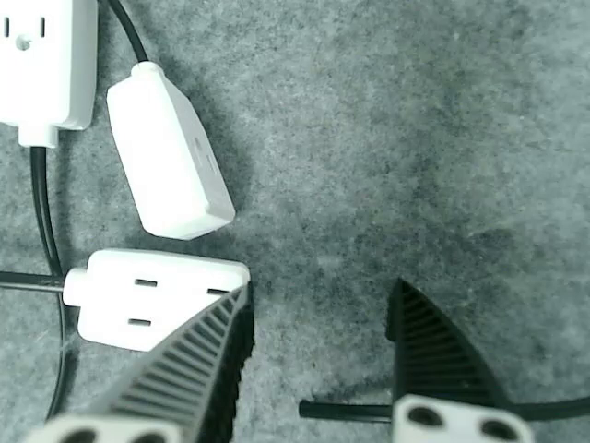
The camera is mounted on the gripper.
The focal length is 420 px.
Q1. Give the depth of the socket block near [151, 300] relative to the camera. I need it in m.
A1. The socket block near [151, 300] sits about 0.127 m away.

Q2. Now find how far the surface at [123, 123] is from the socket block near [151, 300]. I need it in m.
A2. Roughly 0.054 m.

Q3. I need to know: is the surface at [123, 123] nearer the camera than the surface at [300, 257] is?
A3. Yes.

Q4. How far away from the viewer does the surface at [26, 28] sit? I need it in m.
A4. It's 0.133 m away.

